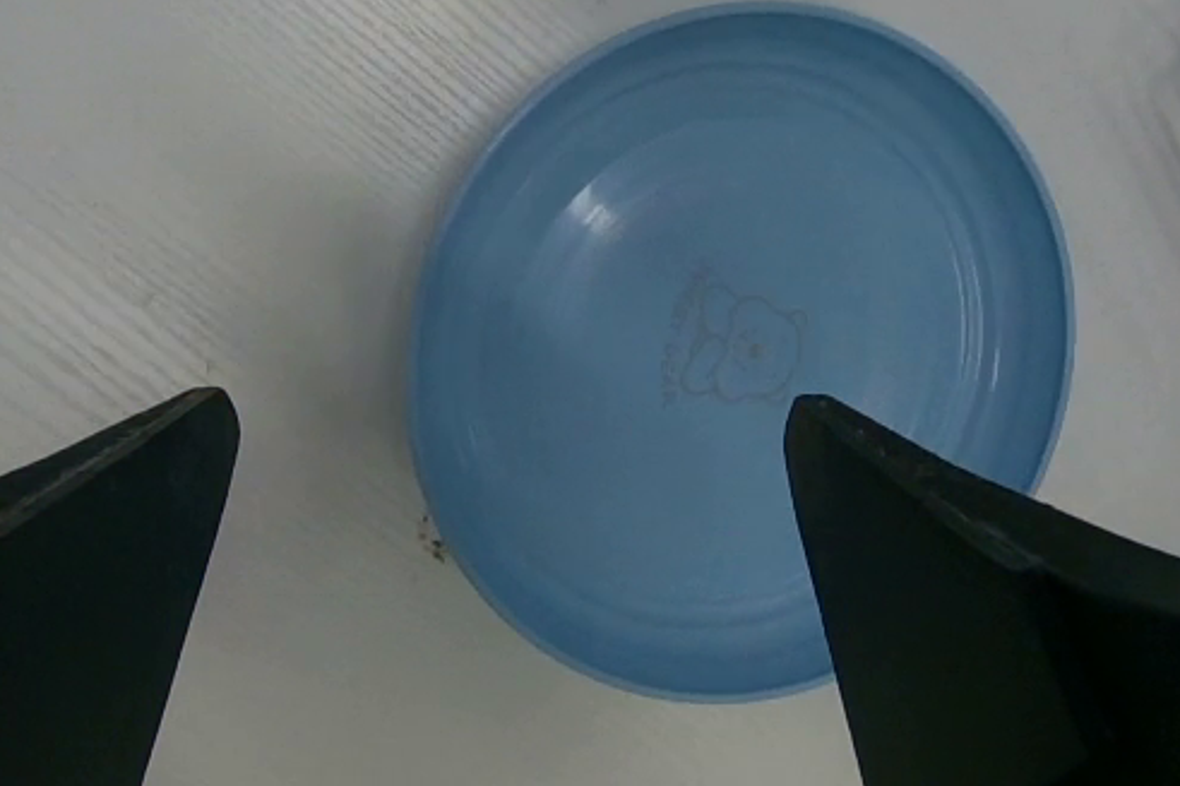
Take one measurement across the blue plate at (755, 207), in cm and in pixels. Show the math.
True size ≈ 19.7 cm
Edge pixels: (471, 577), (986, 104)
Size in the image = √((986 − 471)² + (577 − 104)²) = 699 px
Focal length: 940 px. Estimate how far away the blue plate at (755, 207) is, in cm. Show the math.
Depth = focal length × true size ÷ size in the image = 940 × 19.7 ÷ 699 = 26.5 cm
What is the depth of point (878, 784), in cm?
11.1
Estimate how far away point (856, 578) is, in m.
0.12
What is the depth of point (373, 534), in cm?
26.7
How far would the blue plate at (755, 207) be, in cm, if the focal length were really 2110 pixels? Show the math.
Depth = focal length × true size ÷ size in the image = 2110 × 19.7 ÷ 699 = 59.5 cm
